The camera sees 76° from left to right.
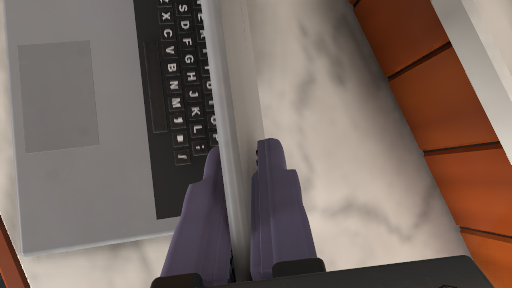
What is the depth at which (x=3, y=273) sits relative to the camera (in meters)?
0.30

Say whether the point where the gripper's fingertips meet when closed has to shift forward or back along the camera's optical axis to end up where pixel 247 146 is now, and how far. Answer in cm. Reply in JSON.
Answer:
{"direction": "back", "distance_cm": 2.9}

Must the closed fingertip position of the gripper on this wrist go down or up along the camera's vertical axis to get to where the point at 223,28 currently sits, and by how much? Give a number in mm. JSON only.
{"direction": "up", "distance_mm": 47}

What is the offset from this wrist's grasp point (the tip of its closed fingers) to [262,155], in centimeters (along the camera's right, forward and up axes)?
(0.6, -2.1, 0.7)

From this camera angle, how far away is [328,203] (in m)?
0.34

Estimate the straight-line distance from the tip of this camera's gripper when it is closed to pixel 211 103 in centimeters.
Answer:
17.4

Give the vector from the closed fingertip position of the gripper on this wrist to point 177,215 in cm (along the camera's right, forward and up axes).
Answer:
(-6.9, 15.0, -5.4)

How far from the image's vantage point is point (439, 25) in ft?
0.86

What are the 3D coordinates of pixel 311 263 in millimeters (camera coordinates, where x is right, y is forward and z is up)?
(13, 77, -28)

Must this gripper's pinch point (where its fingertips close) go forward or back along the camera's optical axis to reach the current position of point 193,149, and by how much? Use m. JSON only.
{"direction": "forward", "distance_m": 0.156}

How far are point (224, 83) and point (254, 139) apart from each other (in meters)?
0.07

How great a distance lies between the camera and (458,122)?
0.936ft

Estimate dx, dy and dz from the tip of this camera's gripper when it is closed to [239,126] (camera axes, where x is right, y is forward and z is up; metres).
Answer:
(-0.002, -0.047, 0.017)

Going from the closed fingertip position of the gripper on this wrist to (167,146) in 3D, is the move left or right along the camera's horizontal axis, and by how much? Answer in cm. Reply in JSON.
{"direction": "left", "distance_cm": 8.0}

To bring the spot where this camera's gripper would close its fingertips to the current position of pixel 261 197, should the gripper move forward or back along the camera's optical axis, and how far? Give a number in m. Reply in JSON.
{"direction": "back", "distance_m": 0.046}

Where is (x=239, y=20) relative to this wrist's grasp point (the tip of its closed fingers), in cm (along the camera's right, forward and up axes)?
(-0.6, 2.9, 8.0)

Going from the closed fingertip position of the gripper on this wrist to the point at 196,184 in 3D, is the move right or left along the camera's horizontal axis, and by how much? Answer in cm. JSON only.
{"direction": "left", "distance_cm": 1.8}

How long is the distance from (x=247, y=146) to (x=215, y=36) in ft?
0.14

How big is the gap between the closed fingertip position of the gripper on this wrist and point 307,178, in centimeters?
19.4

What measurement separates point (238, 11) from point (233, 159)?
120 millimetres
